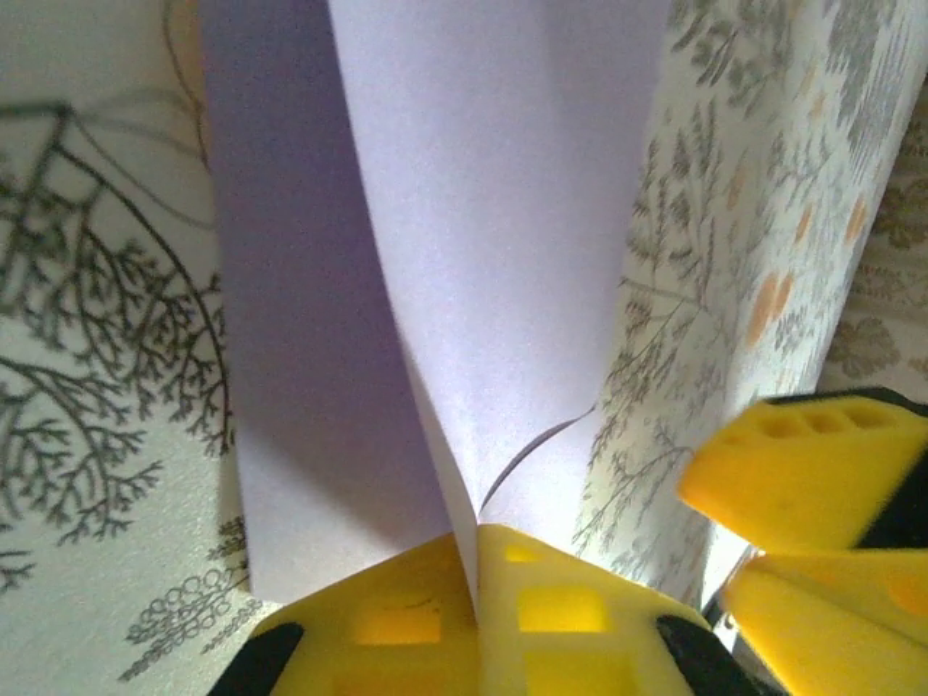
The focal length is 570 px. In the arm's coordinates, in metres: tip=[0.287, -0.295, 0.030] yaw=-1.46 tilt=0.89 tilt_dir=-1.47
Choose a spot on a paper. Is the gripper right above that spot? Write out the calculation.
Paper: pixel (495, 137)
Where the gripper would land: (410, 513)
Offset right in the image: about 0.023 m
Offset up in the image: about 0.063 m
Image right, in the arm's axes = (cos(yaw), sin(yaw)) = (cos(-1.46), sin(-1.46)) = (0.111, -0.994)
Image up, in the arm's axes = (-sin(yaw), cos(yaw)) = (0.994, 0.111)
Move = offset right * image right + offset up * image up = 0.023 * (0.111, -0.994) + 0.063 * (0.994, 0.111) = (0.065, -0.016) m
Goal = tip + move = (0.287, -0.295) + (0.065, -0.016) = (0.352, -0.311) m
Distance to move = sqrt(0.065^2 + (-0.016)^2) = 0.067 m
Lined up (within 0.02 m)? 0.067 >= 0.02, so no
